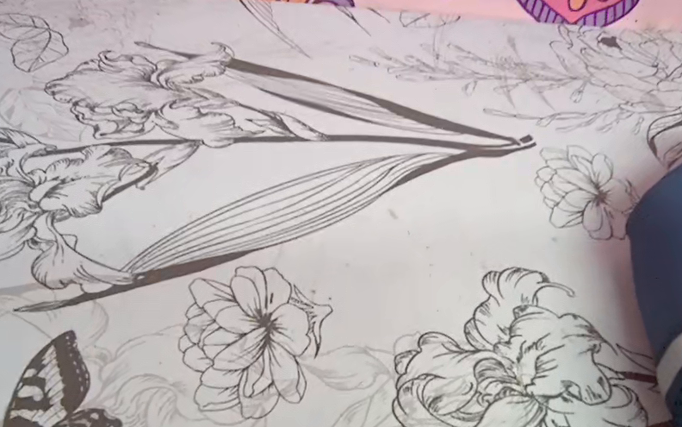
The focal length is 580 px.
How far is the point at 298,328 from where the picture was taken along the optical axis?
8.52 inches

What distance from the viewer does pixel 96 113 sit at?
305 millimetres

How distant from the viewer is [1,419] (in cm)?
18.6

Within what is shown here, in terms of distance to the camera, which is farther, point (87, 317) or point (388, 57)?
point (388, 57)

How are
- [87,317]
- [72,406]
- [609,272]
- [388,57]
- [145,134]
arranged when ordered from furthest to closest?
[388,57]
[145,134]
[609,272]
[87,317]
[72,406]

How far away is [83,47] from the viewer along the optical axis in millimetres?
348

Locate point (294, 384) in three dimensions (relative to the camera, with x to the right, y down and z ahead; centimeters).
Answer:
(-1.6, 5.6, 19.8)

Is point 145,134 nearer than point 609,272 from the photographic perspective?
No

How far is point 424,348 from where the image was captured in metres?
0.212

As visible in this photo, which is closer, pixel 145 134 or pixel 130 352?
pixel 130 352

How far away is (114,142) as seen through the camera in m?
0.288

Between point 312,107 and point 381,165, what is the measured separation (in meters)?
0.056

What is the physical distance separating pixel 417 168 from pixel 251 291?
4.17 inches

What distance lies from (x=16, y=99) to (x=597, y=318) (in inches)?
11.45

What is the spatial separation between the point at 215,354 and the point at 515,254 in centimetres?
13.2

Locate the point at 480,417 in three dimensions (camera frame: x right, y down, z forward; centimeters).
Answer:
(4.8, 6.6, 19.2)

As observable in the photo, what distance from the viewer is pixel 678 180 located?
23.6 cm

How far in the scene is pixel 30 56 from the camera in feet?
1.105

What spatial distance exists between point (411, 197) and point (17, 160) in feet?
0.583

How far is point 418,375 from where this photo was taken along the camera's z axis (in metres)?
0.203

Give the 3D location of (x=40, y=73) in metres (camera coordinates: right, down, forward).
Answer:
(-0.156, -0.065, 0.326)

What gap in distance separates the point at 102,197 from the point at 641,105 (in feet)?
0.971

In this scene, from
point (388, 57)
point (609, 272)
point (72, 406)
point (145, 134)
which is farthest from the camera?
point (388, 57)
